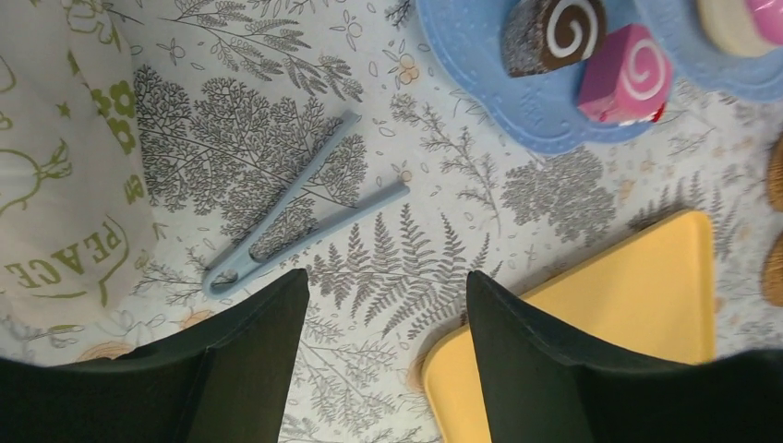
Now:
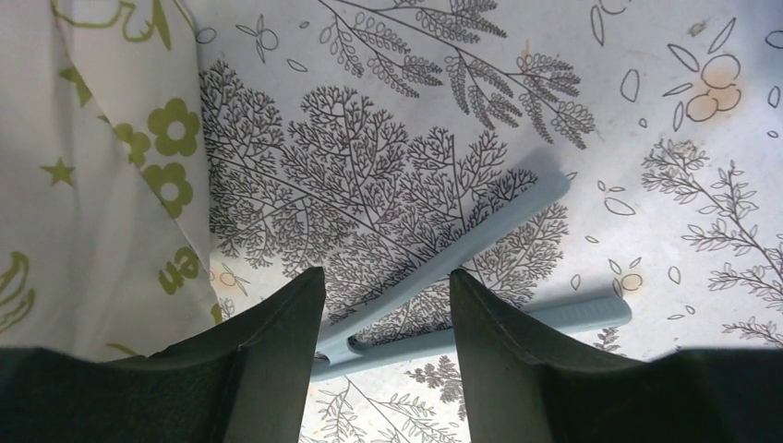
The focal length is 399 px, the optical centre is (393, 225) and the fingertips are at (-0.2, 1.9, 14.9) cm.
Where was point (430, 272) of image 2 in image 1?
[296, 189]
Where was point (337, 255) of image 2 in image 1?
[233, 189]
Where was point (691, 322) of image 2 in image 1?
[441, 195]
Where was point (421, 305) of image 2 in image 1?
[294, 217]
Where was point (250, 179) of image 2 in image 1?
[167, 142]
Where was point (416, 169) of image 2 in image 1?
[277, 123]
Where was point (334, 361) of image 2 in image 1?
[241, 273]
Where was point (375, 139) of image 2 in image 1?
[250, 107]
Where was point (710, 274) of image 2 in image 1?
[439, 164]
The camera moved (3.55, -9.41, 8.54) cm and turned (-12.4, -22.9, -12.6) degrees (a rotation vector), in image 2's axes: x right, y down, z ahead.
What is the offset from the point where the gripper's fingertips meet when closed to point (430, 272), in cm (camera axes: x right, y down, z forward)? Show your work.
In image 1: (296, 189)
Lens distortion: small
With the camera's turn undone = (296, 189) rotated by (12.4, 22.9, 12.6) degrees = (477, 96)
Shift in y = 96 - 272 = -176 px
Pixels from centre = 96 - 225 = -129 px
Depth = (focal length * move down - pixels from centre * move ahead) / shift = (399 * (-9.41) - (-129) * 8.54) / (-176) = (-3754.59 - (-1101.66)) / (-176) = -2652.93 / (-176) = 15.1 cm
Right of the camera = (x - centre x) * depth / focal length = (430 - 393) * 15.1 / 399 = 1.4 cm
Down from the camera = (y - centre y) * depth / focal length = (272 - 225) * 15.1 / 399 = 1.8 cm
Offset = (right, down, depth) - fingertips = (1.4, 1.8, 15.1) - (-0.2, 1.9, 14.9) = (1.6, -0.1, 0.2) cm
Between the fingers? yes
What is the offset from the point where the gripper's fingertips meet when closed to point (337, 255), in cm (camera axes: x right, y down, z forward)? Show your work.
In image 1: (233, 189)
Lens distortion: small
With the camera's turn undone = (233, 189) rotated by (12.4, 22.9, 12.6) degrees = (417, 87)
Shift in y = 87 - 255 = -168 px
Pixels from centre = 87 - 225 = -138 px
Depth = (focal length * move down - pixels from centre * move ahead) / shift = (399 * (-9.41) - (-138) * 8.54) / (-168) = (-3754.59 - (-1178.52)) / (-168) = -2576.07 / (-168) = 15.3 cm
Right of the camera = (x - centre x) * depth / focal length = (337 - 393) * 15.3 / 399 = -2.1 cm
Down from the camera = (y - centre y) * depth / focal length = (255 - 225) * 15.3 / 399 = 1.2 cm
Offset = (right, down, depth) - fingertips = (-2.1, 1.2, 15.3) - (-0.2, 1.9, 14.9) = (-1.9, -0.7, 0.4) cm
Between the fingers? maybe
